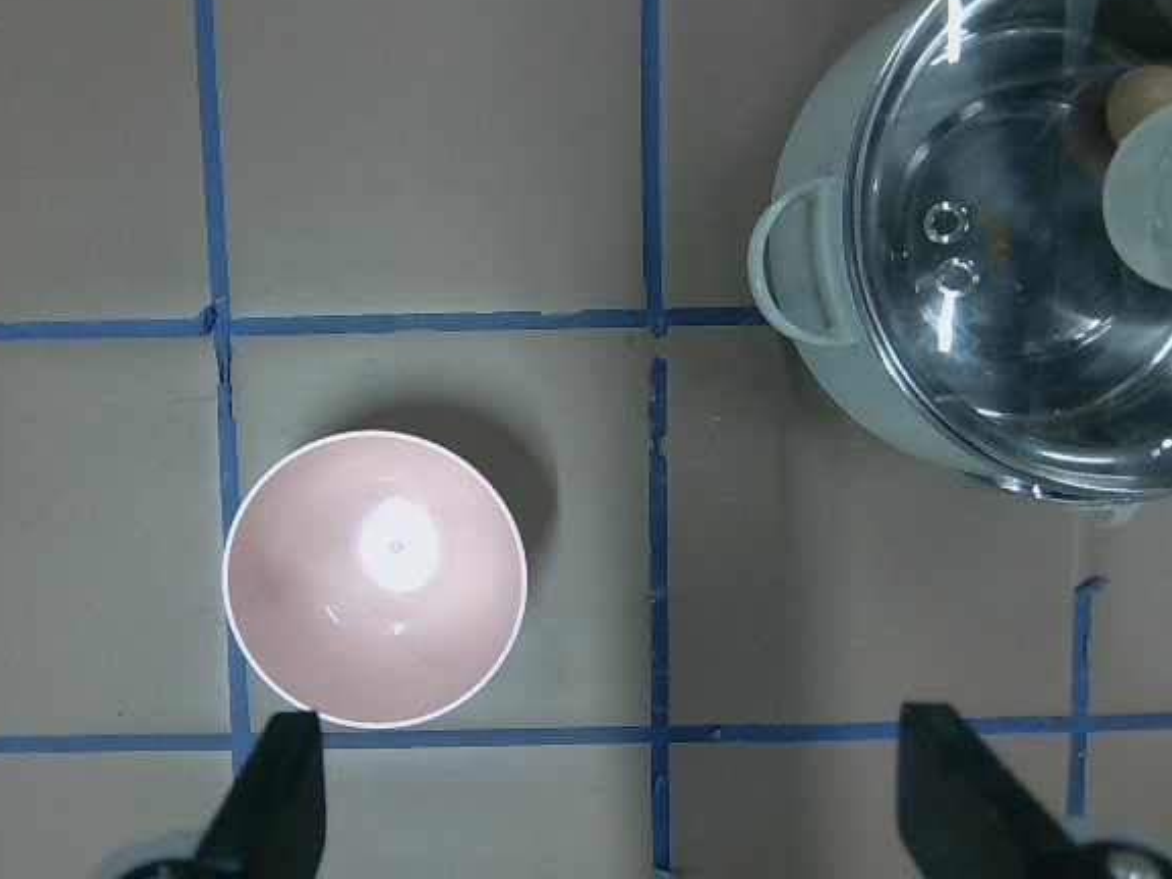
Which way along the image's horizontal axis does the pink bowl @ column 373, row 564 need to go to meet the egg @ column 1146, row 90? Select left or right.
A. right B. left
A
Does the pink bowl @ column 373, row 564 measure less than 0.3 m in width?
A. Yes B. No
A
Relative to where the egg is in the frame, is the pink bowl @ column 373, row 564 up or down?
A. down B. up
A
